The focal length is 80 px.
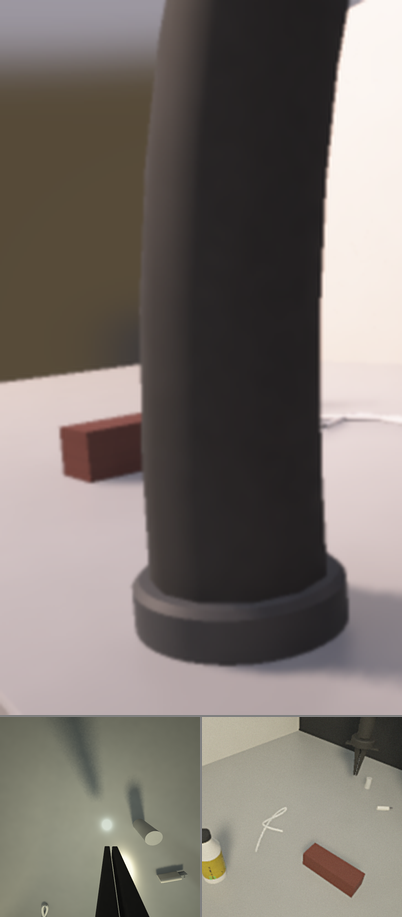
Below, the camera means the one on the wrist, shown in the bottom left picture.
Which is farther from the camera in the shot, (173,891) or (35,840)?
(173,891)

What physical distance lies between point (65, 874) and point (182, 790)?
25.5 cm

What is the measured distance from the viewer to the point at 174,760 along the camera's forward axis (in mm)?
95

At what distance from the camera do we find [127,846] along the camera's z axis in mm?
138

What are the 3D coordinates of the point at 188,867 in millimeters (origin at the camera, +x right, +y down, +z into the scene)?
(168, 97, 148)

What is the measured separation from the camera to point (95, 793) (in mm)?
112

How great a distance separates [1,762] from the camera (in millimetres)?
104

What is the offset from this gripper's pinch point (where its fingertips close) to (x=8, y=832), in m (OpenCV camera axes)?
(-0.176, -0.010, 0.055)

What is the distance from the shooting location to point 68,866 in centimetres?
16.1

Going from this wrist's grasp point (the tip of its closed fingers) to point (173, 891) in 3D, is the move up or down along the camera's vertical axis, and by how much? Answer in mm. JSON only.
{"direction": "down", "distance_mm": 125}

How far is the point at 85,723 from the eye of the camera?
0.088 meters

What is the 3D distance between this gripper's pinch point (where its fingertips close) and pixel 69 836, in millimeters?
83

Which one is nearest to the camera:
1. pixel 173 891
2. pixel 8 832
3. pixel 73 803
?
pixel 73 803

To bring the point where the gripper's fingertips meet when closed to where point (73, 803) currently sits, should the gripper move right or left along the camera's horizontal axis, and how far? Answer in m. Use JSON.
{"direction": "left", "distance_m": 0.053}

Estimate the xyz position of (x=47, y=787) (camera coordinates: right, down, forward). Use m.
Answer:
(-0.076, -0.043, 0.112)

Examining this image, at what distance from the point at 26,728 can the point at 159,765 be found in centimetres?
16.6

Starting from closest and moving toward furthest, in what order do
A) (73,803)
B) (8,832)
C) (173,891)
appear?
(73,803) → (8,832) → (173,891)

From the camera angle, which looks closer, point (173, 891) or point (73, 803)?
point (73, 803)

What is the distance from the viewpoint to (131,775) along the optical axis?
10.2 cm

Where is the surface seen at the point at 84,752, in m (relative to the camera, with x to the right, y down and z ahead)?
(-0.020, -0.080, 0.097)

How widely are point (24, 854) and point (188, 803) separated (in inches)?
11.65

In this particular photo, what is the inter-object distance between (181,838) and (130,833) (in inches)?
3.30

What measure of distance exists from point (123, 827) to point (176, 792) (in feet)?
0.280

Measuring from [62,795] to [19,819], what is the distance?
9.0 centimetres

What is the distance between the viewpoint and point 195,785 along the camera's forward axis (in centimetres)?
10.3

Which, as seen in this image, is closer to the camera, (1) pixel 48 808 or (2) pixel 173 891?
(1) pixel 48 808

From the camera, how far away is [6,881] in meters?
0.186
